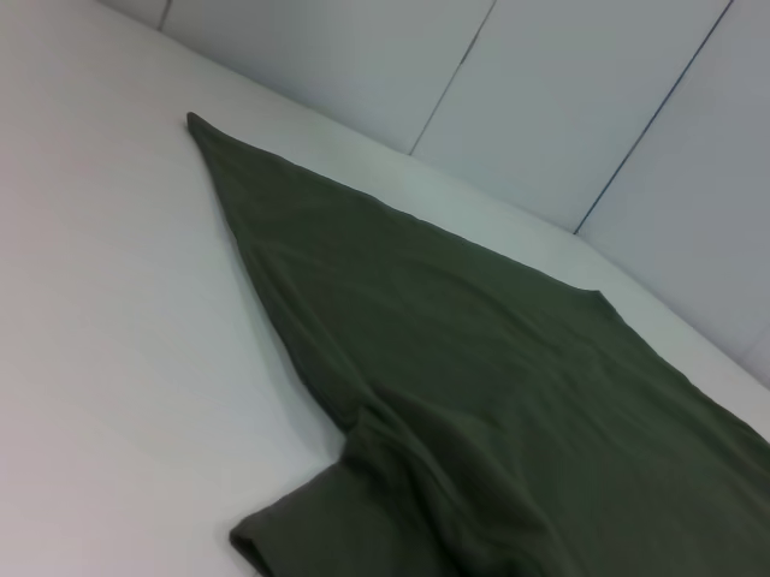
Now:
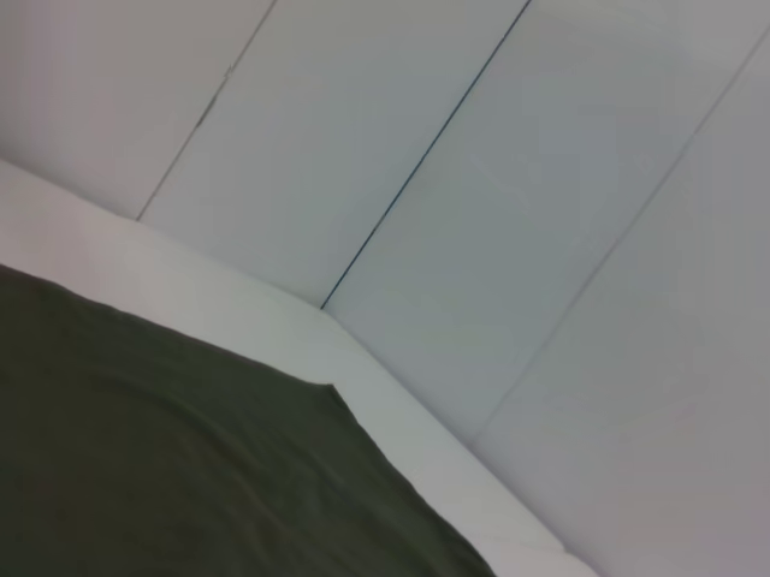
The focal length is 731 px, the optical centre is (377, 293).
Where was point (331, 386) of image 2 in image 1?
[598, 292]
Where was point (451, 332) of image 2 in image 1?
[717, 249]
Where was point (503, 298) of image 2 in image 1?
out of view
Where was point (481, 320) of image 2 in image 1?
[751, 235]
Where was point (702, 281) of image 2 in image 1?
out of view
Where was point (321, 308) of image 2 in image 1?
[575, 233]
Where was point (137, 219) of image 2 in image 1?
[410, 154]
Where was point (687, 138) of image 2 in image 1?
out of view
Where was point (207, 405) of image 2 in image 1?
[498, 291]
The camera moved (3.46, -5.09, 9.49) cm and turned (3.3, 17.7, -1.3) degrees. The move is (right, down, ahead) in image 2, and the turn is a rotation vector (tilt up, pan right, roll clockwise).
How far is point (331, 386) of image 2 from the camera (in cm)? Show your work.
Match in image 1: (598, 292)
Lens distortion: small
Without the rotation = (598, 292) rotated by (-3.3, -17.7, 1.3) degrees = (365, 336)
Shift in y = 336 - 386 = -50 px
Pixels from centre = 336 - 293 = 43 px
Depth = (focal length * move down - pixels from centre * move ahead) / shift = (731 * (-5.09) - 43 * 9.49) / (-50) = (-3720.79 - 408.07) / (-50) = -4128.86 / (-50) = 82.6 cm
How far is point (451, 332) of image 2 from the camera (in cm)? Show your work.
Match in image 1: (717, 249)
Lens distortion: small
Without the rotation = (717, 249) rotated by (-3.3, -17.7, 1.3) degrees = (470, 298)
Shift in y = 298 - 332 = -34 px
Pixels from centre = 298 - 293 = 5 px
Depth = (focal length * move down - pixels from centre * move ahead) / shift = (731 * (-5.09) - 5 * 9.49) / (-34) = (-3720.79 - 47.45) / (-34) = -3768.24 / (-34) = 110.8 cm
